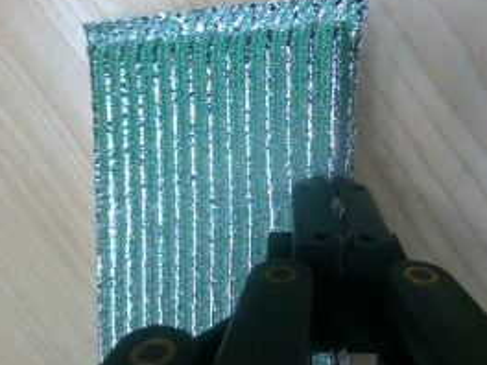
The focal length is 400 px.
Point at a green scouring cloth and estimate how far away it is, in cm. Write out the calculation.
Position in the image: (224, 80)
Edges: (96, 181), (350, 169)
Apparent size = √((350 − 96)² + (181 − 169)²) = 254 px
Physical size ≈ 8.1 cm
Distance = focal length × physical size ÷ apparent size = 400 × 8.1 ÷ 254 = 12.8 cm
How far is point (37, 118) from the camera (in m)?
0.15
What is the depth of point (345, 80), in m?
0.11
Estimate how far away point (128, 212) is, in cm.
13.0
